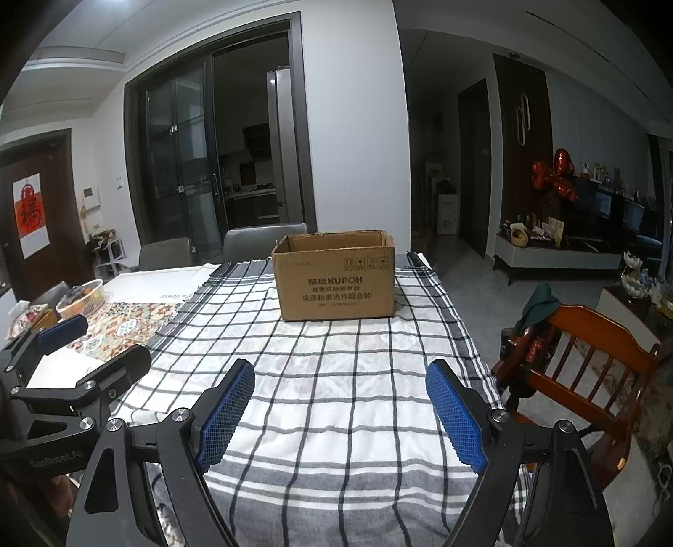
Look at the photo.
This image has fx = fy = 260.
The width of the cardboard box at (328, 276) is 23 centimeters.
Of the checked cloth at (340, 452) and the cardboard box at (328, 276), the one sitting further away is the cardboard box.
